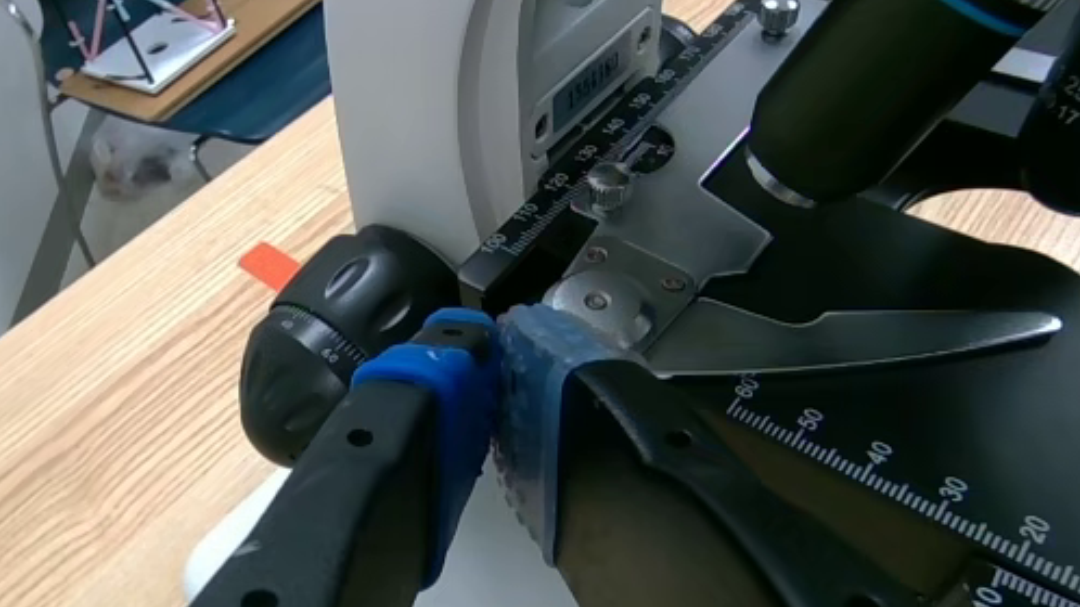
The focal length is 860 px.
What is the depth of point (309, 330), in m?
0.204
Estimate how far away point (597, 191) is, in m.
0.152
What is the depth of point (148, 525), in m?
0.345
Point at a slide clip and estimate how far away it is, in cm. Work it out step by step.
Location: (805, 339)
Edges: (655, 339), (1060, 325)
Span in pixels = sqrt((1060 - 655)^2 + (339 - 325)^2) = 405 px
Actual span ≈ 5.8 cm
Distance from the camera = focal length * actual span / span in pixels = 860 * 5.8 / 405 = 12.3 cm
